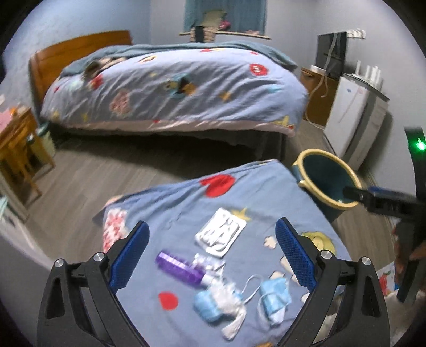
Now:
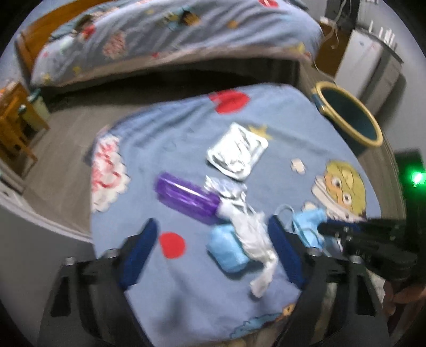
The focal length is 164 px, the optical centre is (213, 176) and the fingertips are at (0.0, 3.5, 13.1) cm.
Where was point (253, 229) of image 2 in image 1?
[225, 293]
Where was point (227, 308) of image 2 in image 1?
[206, 345]
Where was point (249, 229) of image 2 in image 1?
[223, 294]
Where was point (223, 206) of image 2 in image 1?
[205, 277]
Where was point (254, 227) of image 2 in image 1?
[226, 292]
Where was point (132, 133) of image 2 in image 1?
[136, 211]
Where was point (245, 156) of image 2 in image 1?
[225, 237]
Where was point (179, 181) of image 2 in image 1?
[174, 256]
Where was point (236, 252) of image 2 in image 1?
[212, 309]
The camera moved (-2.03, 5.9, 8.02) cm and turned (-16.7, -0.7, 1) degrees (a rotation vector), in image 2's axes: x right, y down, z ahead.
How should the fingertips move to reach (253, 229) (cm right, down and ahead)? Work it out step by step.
Match in image 1: (225, 293)
Lens distortion: noticeable, but triangulation still works here
With the camera's turn undone = (225, 293) rotated by (16.7, 0.7, -1) degrees = (227, 232)
Shift in x = 227 - 253 = -26 px
Pixels from centre = 227 - 213 = 14 px
Depth = (focal length * move right - pixels from centre * move ahead) / shift = (164 * (-2.03) - 14 * 8.02) / (-26) = (-332.92 - 112.28) / (-26) = -445.2 / (-26) = 17.1 cm
Right of the camera ~ 4.4 cm
Down from the camera ~ 5.8 cm
From the fingertips = (right, down, depth) - fingertips = (4.4, 5.8, 17.1) - (0.0, 3.5, 13.1) = (4.4, 2.3, 4.0) cm
Between the fingers? no
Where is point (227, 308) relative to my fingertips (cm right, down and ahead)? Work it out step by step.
Match in image 1: (206, 345)
Lens distortion: too large to triangulate
Depth by eye ~ 15.2 cm
Right of the camera ~ 1.7 cm
Down from the camera ~ 16.2 cm
From the fingertips = (right, down, depth) - fingertips = (1.7, 16.2, 15.2) - (0.0, 3.5, 13.1) = (1.7, 12.7, 2.1) cm
Between the fingers? no
